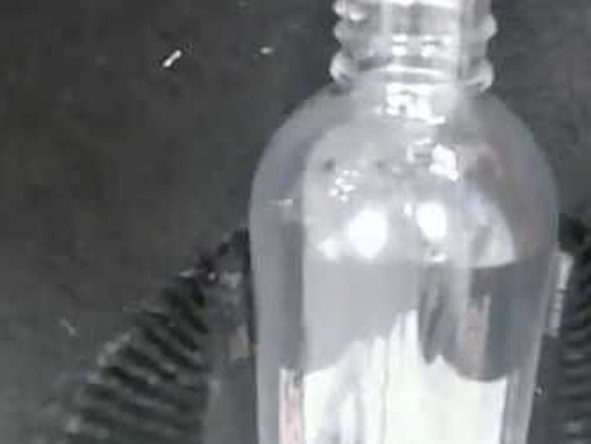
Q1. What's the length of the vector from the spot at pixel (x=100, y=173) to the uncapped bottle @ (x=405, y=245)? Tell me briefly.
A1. ~5.4 cm

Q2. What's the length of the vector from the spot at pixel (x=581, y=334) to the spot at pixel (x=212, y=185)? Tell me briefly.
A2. ~6.2 cm

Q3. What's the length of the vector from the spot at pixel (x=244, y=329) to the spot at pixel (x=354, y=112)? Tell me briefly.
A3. ~3.4 cm

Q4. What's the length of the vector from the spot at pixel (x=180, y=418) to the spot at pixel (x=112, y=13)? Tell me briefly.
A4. ~5.9 cm

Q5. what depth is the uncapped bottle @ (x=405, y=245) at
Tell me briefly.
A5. I'd estimate 10.7 cm.

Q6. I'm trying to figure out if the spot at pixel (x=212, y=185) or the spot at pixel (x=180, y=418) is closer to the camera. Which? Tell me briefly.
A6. Going with the spot at pixel (x=180, y=418).

